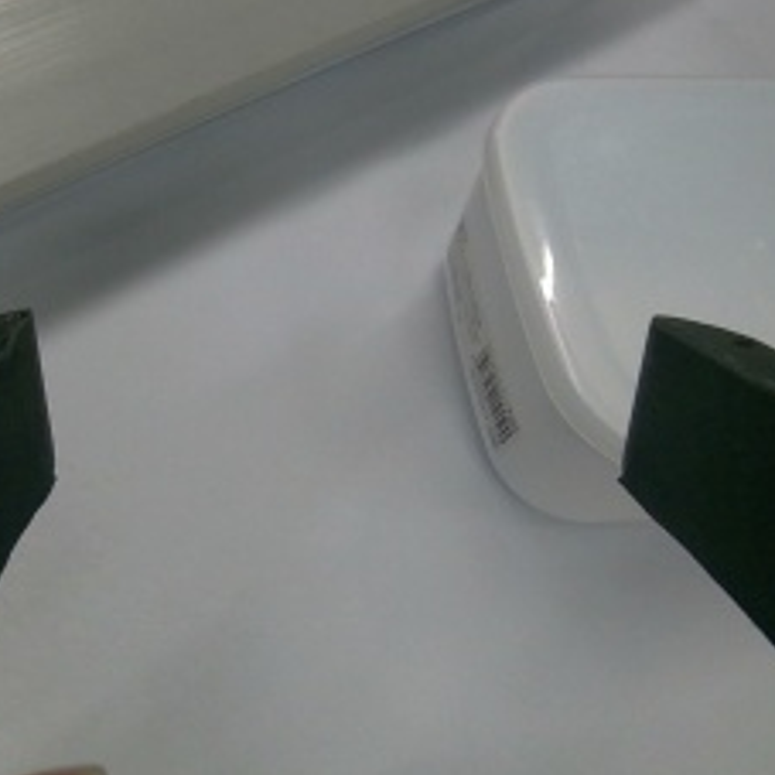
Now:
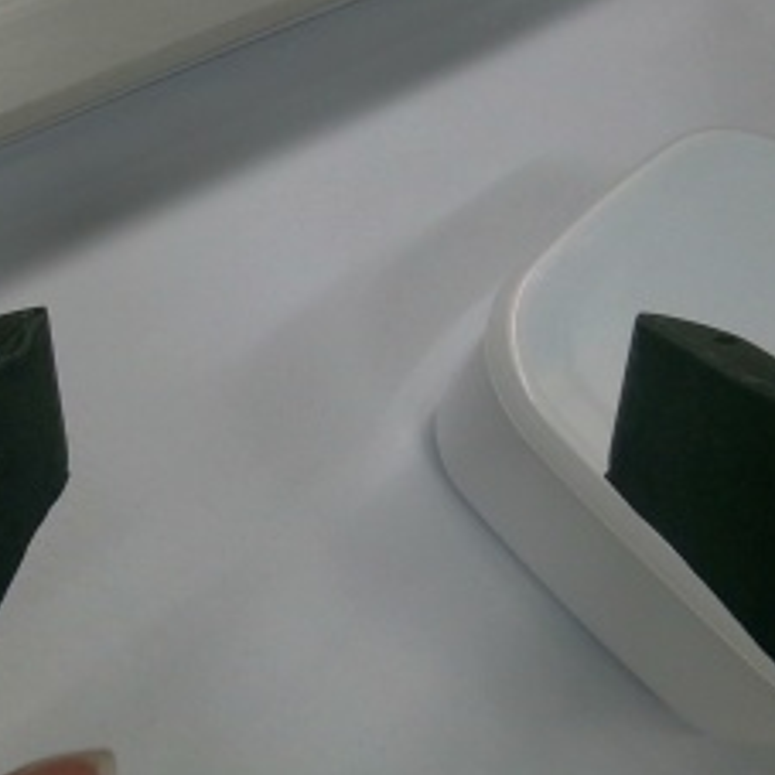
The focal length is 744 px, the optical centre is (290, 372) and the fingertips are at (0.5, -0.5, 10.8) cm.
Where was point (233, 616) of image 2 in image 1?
[260, 634]
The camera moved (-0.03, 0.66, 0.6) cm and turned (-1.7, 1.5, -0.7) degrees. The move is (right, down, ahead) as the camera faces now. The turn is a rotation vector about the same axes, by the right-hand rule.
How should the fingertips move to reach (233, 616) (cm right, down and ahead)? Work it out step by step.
Same point in image 1: (260, 634)
Lens distortion: small
Corrected for the turn = (260, 634) rotated by (1.7, -1.5, 0.7) degrees = (238, 609)
Disparity in y = 609 − 616 = -7 px, too small to triangulate
Depth by eye ≈ 18.1 cm
Right of the camera = (x − centre x) × depth ÷ focal length = (233 − 290) × 18.1 ÷ 744 = -1.4 cm
Down from the camera = (y − centre y) × depth ÷ focal length = (616 − 372) × 18.1 ÷ 744 = 5.9 cm
Offset = (right, down, depth) − fingertips = (-1.4, 5.9, 18.1) − (0.5, -0.5, 10.8) = (-1.9, 6.4, 7.3) cm
Would the fingertips close on that exact spot? no
